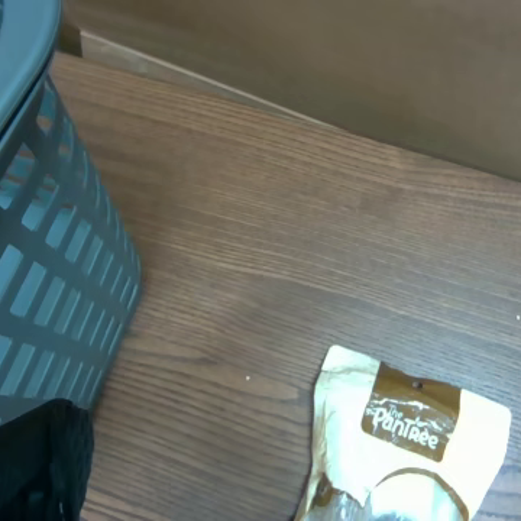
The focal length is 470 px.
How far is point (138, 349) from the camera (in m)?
0.400
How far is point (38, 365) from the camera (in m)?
0.248
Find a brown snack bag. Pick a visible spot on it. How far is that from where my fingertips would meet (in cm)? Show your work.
Where the fingertips would meet: at (306, 428), depth: about 9.5 cm
Brown snack bag: at (411, 434), depth: about 35.6 cm
Ahead = object depth - fingertip depth = 35.6 - 9.5 = 26.1 cm
Right of the fingertips: about 7.7 cm
Down from the fingertips: about 9.8 cm
Straight-line distance = sqrt(ahead^2 + right^2 + down^2) = sqrt(26.1^2 + 7.7^2 + 9.8^2) = 28.9 cm
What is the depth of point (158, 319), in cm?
41.0
